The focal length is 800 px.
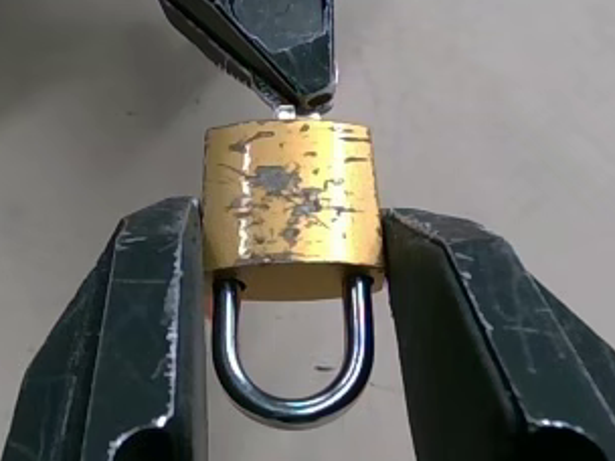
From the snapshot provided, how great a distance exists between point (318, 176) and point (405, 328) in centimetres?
2.1

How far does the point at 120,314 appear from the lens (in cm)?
7.3

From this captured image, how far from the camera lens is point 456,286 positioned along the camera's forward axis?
3.14 inches

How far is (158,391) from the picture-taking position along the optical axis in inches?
2.55

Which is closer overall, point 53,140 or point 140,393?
point 140,393

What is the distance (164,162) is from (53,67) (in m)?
0.035

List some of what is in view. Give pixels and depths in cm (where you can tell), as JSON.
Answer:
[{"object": "brass padlock", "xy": [290, 209], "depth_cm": 9.9}, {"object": "key", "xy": [296, 108]}]

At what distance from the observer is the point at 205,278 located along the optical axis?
101mm

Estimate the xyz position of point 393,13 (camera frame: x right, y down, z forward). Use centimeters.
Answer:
(2.7, -7.0, 25.7)

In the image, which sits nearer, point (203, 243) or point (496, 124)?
point (203, 243)

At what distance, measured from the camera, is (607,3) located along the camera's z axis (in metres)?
0.329

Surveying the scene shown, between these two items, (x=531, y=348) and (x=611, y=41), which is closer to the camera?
(x=531, y=348)

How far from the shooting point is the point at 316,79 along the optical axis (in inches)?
4.57

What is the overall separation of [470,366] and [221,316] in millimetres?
36

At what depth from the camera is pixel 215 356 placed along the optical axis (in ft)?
0.313

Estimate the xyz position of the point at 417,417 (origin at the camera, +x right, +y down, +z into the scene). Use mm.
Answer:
(12, 21, 92)

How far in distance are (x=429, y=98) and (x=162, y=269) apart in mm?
174

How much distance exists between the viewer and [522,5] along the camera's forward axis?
29.8 centimetres
